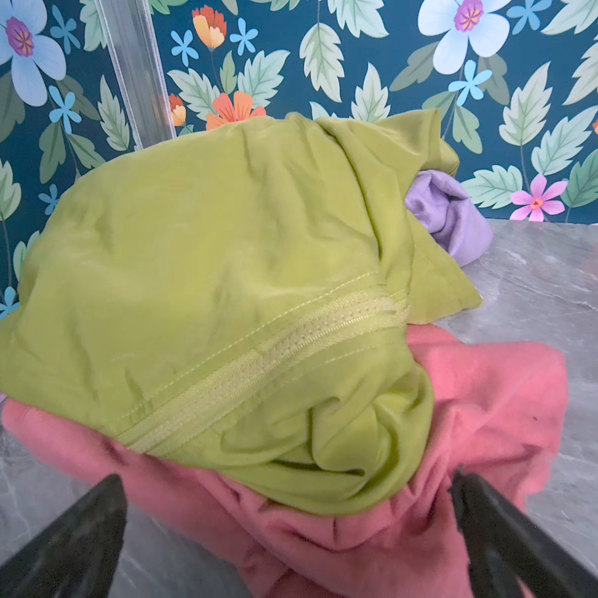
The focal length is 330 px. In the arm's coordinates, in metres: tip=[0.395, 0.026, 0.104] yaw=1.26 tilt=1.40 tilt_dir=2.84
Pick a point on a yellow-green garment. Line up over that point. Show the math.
Yellow-green garment: pixel (223, 269)
Where the gripper would land: (295, 578)
Offset right in the image ≈ -0.035 m
Offset up in the image ≈ 0.099 m
Image right, in the arm's axes = (cos(yaw), sin(yaw)) = (cos(1.26), sin(1.26)) = (0.306, 0.952)
Image up, in the arm's axes = (-sin(yaw), cos(yaw)) = (-0.952, 0.306)
Move = offset right × image right + offset up × image up = -0.035 × (0.306, 0.952) + 0.099 × (-0.952, 0.306) = (-0.105, -0.003) m
New position = tip + move = (0.395, 0.026) + (-0.105, -0.003) = (0.290, 0.023) m
Distance to move = √((-0.105)² + (-0.003)²) = 0.105 m
Already lined up (within 0.02 m)? 0.105 ≥ 0.02, so no
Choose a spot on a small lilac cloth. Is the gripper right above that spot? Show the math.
Small lilac cloth: pixel (449, 217)
Where the gripper would land: (295, 578)
Offset right in the image ≈ 0.127 m
Offset up in the image ≈ 0.210 m
Image right, in the arm's axes = (cos(yaw), sin(yaw)) = (cos(1.26), sin(1.26)) = (0.306, 0.952)
Image up, in the arm's axes = (-sin(yaw), cos(yaw)) = (-0.952, 0.306)
Move = offset right × image right + offset up × image up = 0.127 × (0.306, 0.952) + 0.210 × (-0.952, 0.306) = (-0.161, 0.185) m
New position = tip + move = (0.395, 0.026) + (-0.161, 0.185) = (0.234, 0.211) m
Distance to move = √((-0.161)² + 0.185²) = 0.245 m
Lined up (within 0.02 m)? 0.245 ≥ 0.02, so no
